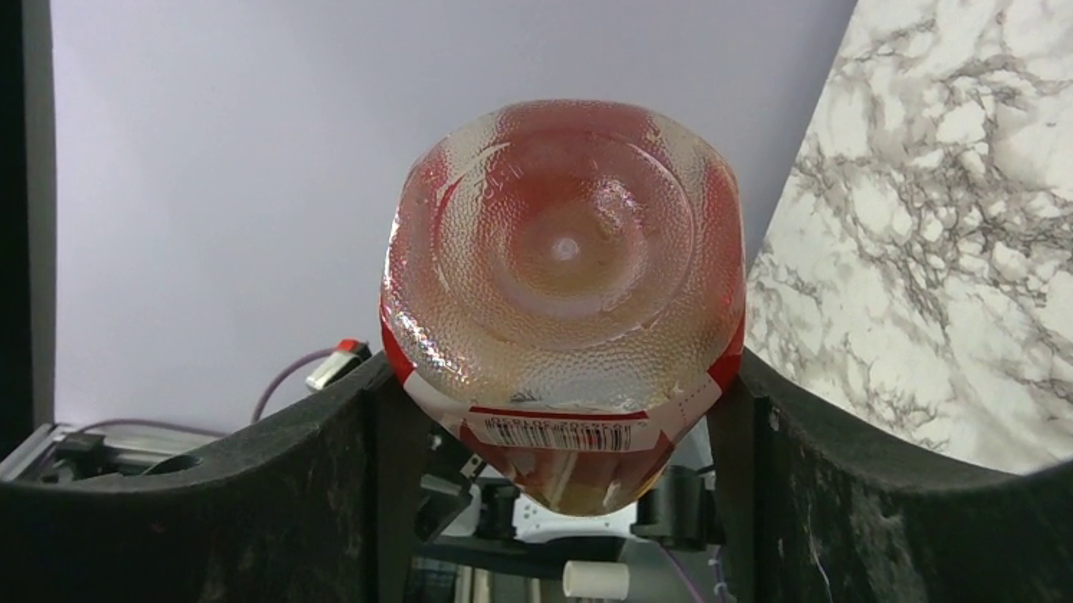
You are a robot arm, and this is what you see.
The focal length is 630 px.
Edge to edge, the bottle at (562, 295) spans 7.2 cm.
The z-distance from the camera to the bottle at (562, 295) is 10.6 cm.
